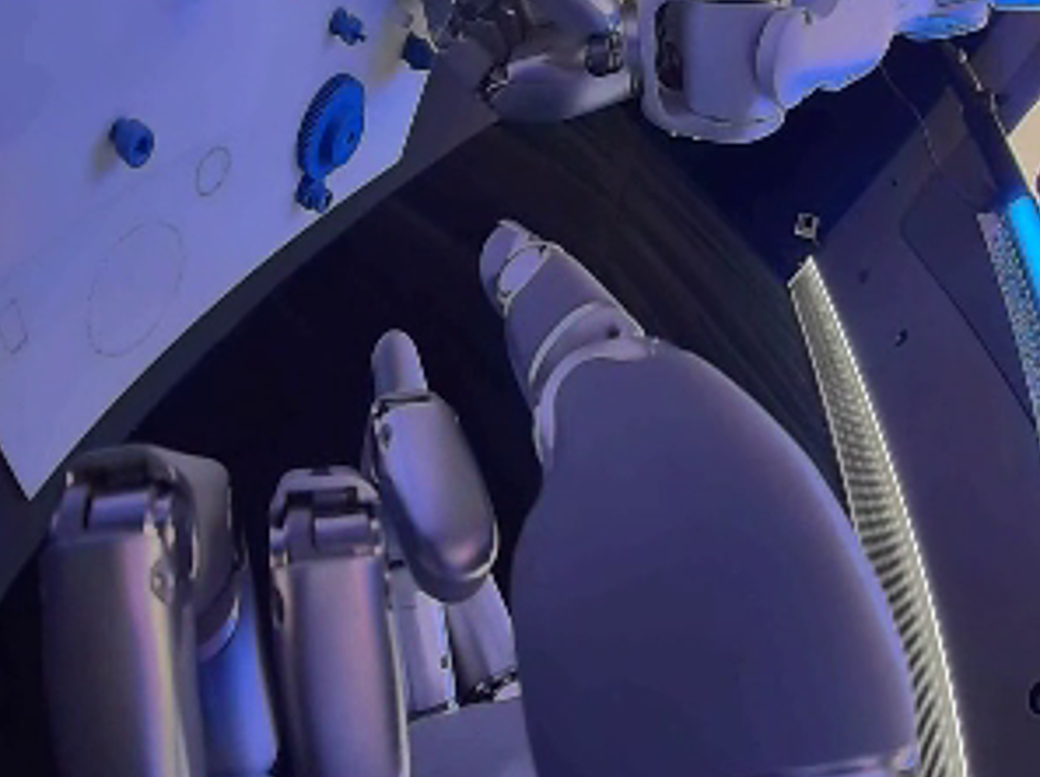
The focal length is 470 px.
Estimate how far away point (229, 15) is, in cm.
14.5
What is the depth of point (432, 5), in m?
0.263
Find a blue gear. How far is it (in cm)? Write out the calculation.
Location: (330, 127)
Endpoints: (299, 205), (354, 77)
Span in the image = sqrt((354 - 299)^2 + (205 - 77)^2) = 139 px
True span: about 7.8 cm
Distance = focal length * true span / span in the image = 470 * 7.8 / 139 = 26.4 cm
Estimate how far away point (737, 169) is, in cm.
256.6
